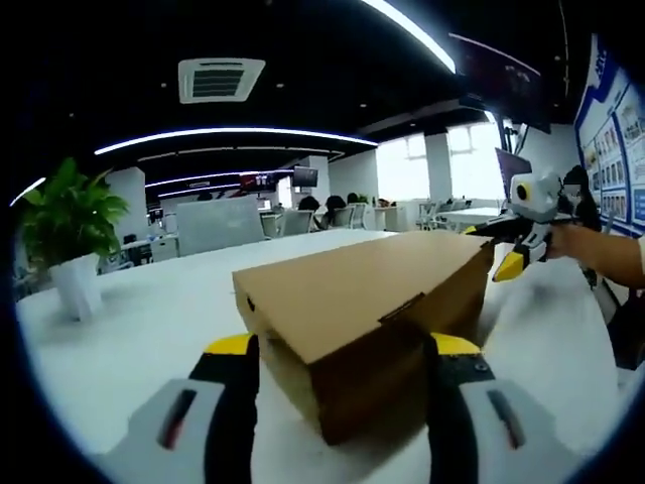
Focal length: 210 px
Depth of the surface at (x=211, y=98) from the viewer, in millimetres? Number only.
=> 1815
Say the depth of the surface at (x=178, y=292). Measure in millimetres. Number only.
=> 361
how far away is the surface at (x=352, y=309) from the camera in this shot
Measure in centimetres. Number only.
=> 10.5
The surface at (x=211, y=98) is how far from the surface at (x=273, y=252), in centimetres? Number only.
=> 254.7
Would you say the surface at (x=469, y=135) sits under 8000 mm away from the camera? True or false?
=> True
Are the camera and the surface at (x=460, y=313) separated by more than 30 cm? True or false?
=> False
